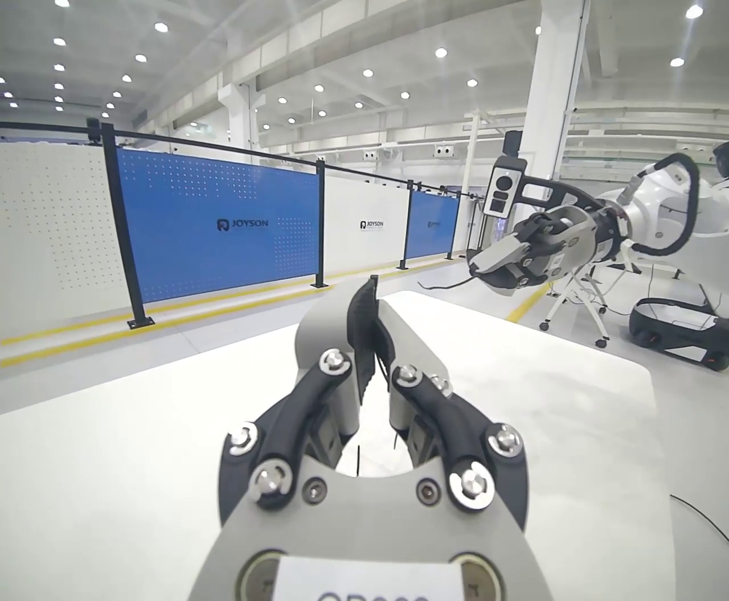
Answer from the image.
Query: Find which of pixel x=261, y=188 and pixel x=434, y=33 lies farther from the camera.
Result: pixel x=434, y=33
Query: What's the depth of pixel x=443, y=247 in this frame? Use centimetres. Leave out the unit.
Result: 414
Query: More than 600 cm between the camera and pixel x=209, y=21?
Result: no
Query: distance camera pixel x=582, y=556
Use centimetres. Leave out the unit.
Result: 20
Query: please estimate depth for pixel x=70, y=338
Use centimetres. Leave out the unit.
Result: 146
